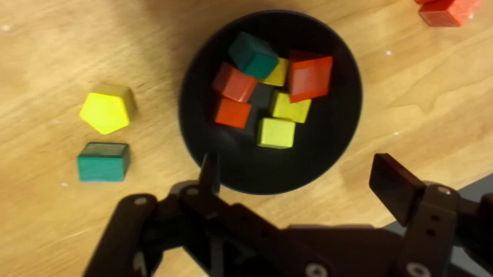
Work out whether the cubes or the yellow block near x=104, y=113 is the more distant one.
Options: the yellow block | the cubes
=> the cubes
Can the hand, opened 30 mm, get around the green cube?
Options: Yes | No
=> No
Tell me the distance from the viewpoint to the green block near x=102, y=167.
Options: 90 mm | 188 mm | 130 mm | 271 mm
=> 271 mm
